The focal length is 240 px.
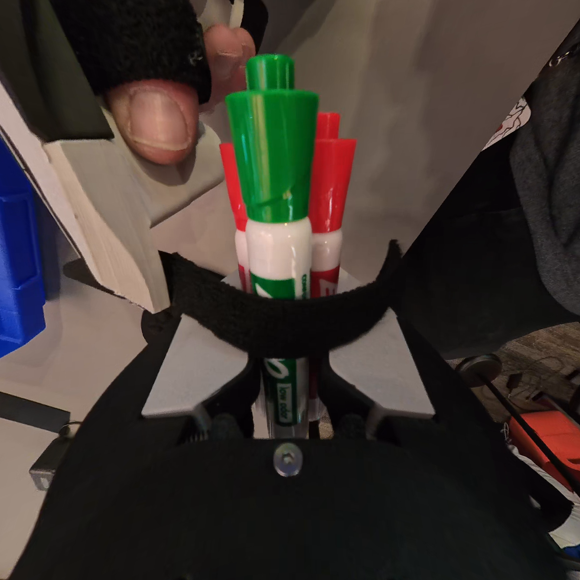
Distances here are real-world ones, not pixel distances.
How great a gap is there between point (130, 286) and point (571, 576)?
11.6 cm

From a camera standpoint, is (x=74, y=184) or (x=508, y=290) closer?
(x=74, y=184)

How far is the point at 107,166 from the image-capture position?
6.2 cm

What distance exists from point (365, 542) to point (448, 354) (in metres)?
0.415

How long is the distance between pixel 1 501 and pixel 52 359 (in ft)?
2.073

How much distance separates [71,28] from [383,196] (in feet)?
0.699

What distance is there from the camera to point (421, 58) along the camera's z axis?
174 mm

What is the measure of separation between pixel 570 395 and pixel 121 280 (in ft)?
7.694

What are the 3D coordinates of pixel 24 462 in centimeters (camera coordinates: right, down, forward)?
(-54.9, 35.7, 50.3)

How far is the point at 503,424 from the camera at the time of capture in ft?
5.165

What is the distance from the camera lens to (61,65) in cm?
5.3

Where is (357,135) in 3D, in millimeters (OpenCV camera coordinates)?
(54, -125, 197)

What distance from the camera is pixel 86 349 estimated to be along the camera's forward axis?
0.993 feet

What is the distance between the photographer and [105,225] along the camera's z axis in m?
0.066

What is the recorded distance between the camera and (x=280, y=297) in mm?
65

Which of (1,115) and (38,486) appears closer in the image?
(1,115)

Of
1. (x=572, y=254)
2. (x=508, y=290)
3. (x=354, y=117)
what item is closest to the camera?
(x=354, y=117)

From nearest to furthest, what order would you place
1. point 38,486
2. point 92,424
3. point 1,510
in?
point 92,424 < point 38,486 < point 1,510

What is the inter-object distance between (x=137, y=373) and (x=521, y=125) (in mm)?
370

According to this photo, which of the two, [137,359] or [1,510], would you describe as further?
[1,510]

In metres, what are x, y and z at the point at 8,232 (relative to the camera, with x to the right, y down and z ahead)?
(-0.212, -0.044, 0.183)

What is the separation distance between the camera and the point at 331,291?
83 mm

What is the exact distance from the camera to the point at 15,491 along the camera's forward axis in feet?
1.838
